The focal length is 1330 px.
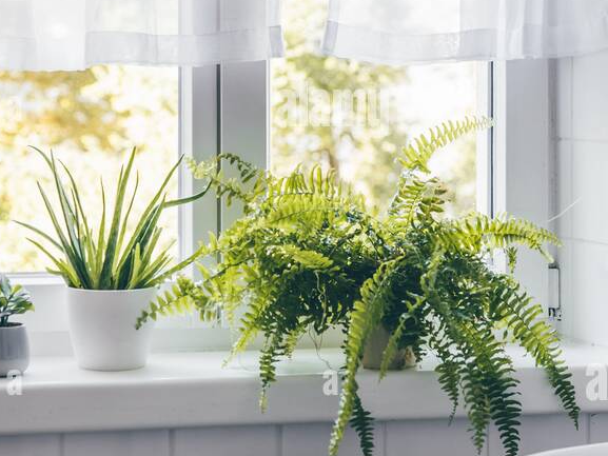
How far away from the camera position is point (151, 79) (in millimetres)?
2170

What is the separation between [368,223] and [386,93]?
332mm

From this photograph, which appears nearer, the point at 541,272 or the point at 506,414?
the point at 506,414

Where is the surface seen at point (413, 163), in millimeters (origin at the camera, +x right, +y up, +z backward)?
(166, 97, -2012)

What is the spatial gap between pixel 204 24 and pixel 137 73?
0.16m

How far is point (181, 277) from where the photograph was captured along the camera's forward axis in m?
2.00

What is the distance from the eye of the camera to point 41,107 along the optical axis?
2133 mm

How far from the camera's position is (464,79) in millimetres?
2266

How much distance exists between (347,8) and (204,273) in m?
0.47

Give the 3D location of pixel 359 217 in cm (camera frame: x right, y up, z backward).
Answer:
(8, 2, -199)

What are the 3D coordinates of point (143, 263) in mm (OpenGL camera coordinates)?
(-241, -54, -2021)

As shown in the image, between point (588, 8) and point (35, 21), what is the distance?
86cm

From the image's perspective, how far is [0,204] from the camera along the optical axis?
2137 mm

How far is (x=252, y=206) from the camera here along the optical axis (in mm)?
2087

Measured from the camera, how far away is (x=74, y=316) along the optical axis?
6.67 ft

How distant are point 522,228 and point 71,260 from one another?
679 millimetres

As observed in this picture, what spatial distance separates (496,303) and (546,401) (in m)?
0.22

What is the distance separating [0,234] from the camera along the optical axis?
2145 mm

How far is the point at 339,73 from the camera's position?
2.21 metres
